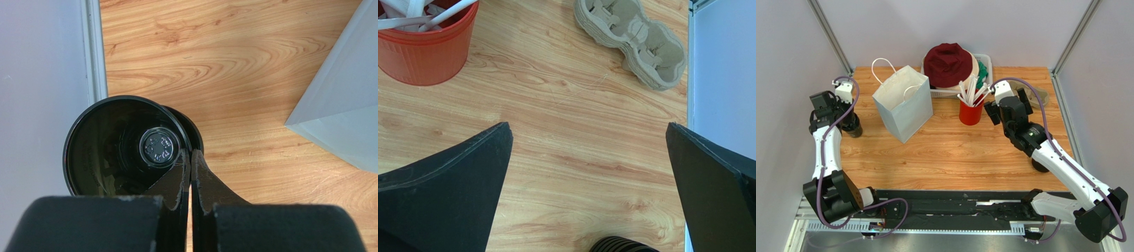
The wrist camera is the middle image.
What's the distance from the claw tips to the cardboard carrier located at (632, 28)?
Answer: 316 mm
